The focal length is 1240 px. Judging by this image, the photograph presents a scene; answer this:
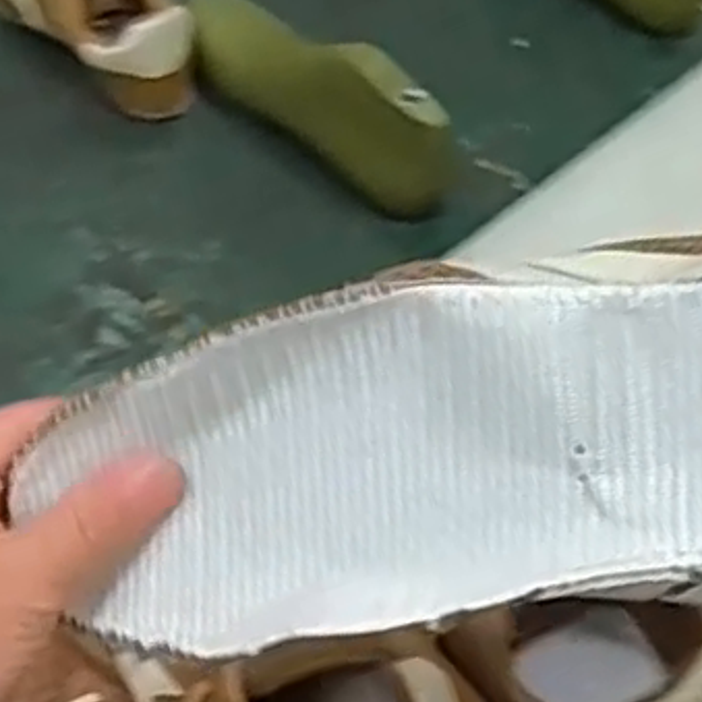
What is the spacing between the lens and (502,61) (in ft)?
3.059

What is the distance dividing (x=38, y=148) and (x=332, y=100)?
0.198 meters

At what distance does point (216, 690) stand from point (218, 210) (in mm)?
399

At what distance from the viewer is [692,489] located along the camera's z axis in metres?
0.285

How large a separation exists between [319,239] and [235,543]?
50.2 cm

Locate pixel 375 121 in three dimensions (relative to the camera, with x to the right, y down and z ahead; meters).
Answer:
(0.015, -0.145, 0.785)

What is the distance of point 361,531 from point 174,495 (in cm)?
4.8

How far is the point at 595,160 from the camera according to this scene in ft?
2.792

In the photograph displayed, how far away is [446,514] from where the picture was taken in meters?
0.302

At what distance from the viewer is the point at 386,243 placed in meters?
0.811

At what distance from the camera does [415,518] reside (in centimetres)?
30.6

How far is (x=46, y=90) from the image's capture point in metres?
0.837

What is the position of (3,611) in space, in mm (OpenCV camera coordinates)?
(-86, 65, 302)

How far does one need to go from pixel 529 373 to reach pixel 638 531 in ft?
0.138

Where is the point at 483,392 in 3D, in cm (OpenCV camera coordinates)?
(3.0, 0.9, 29.4)

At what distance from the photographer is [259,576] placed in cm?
31.7

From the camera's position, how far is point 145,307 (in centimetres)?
74.7
